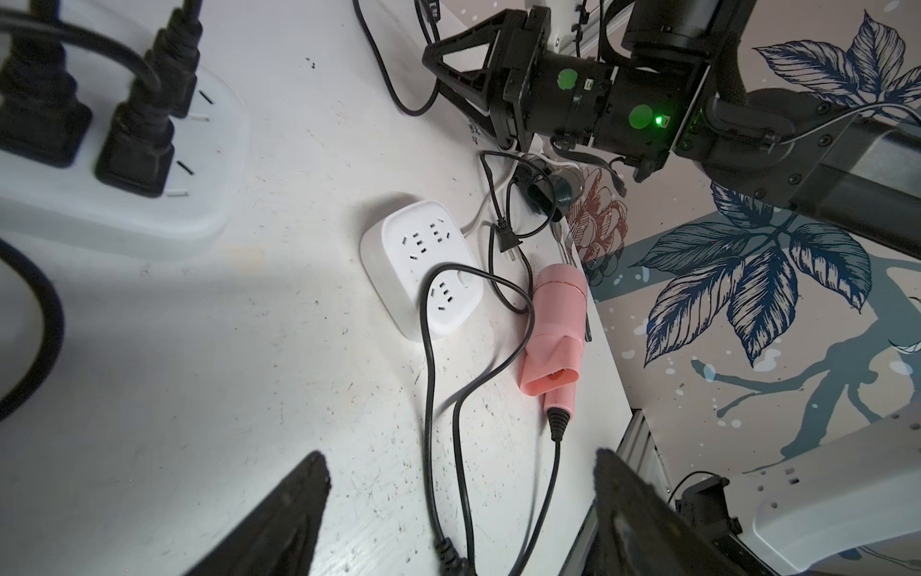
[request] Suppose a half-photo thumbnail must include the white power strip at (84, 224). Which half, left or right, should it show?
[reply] left
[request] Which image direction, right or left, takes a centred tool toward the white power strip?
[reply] left
